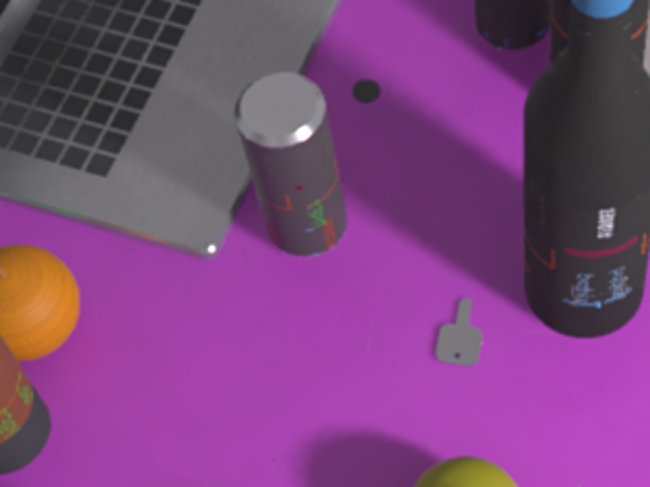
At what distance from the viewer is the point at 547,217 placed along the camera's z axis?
84.3cm

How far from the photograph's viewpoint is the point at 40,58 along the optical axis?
3.589 feet

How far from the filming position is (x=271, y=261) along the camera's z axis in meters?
1.001

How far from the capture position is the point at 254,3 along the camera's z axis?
1098 mm

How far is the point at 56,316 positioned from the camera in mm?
943

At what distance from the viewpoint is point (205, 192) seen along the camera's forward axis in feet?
3.346

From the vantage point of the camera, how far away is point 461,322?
3.146ft
